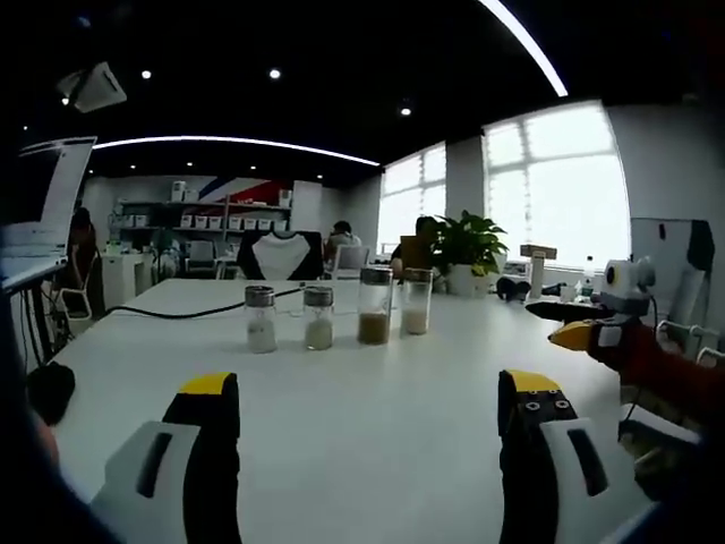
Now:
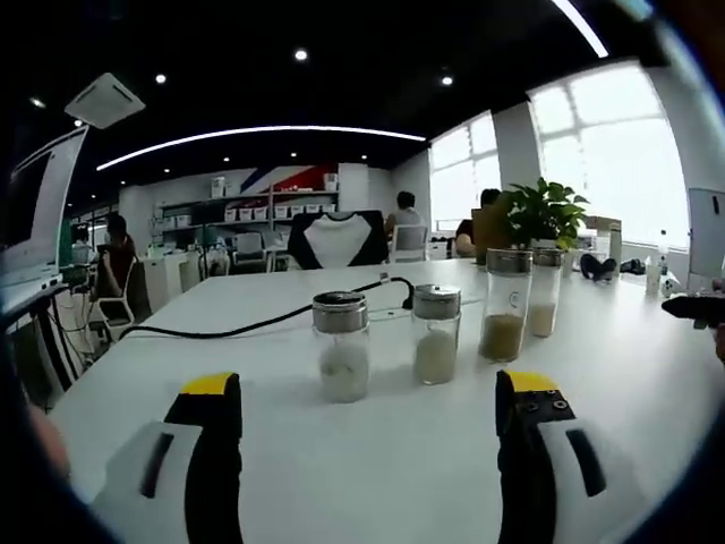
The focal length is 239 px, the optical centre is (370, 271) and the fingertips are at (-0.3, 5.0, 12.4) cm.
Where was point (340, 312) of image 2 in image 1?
[262, 295]
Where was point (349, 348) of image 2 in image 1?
[264, 317]
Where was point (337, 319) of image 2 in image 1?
[258, 298]
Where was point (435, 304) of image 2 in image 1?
[316, 296]
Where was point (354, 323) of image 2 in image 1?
[267, 302]
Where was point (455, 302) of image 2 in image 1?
[329, 295]
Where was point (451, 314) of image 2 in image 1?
[326, 303]
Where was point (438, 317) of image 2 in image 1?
[318, 306]
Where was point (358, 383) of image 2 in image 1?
[269, 341]
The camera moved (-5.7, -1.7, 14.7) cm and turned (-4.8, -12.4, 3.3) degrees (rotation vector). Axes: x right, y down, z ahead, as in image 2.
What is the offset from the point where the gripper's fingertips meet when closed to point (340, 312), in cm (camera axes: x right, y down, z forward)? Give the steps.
In image 1: (262, 295)
Lens distortion: too large to triangulate
Depth ≈ 17.0 cm
Right of the camera = (x - centre x) · depth / focal length = (340 - 370) · 17.0 / 239 = -2.1 cm
Down from the camera = (y - centre y) · depth / focal length = (312 - 271) · 17.0 / 239 = 2.9 cm
From the fingertips = (right, down, depth) - fingertips = (-2.1, 2.9, 17.0) - (-0.3, 5.0, 12.4) = (-1.8, -2.1, 4.6) cm
Between the fingers? no
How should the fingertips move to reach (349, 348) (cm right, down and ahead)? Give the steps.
In image 1: (264, 317)
Lens distortion: too large to triangulate
Depth ≈ 17.4 cm
Right of the camera ≈ -1.6 cm
Down from the camera ≈ 5.8 cm
From the fingertips = (right, down, depth) - fingertips = (-1.6, 5.8, 17.4) - (-0.3, 5.0, 12.4) = (-1.3, 0.8, 5.0) cm
Between the fingers? no
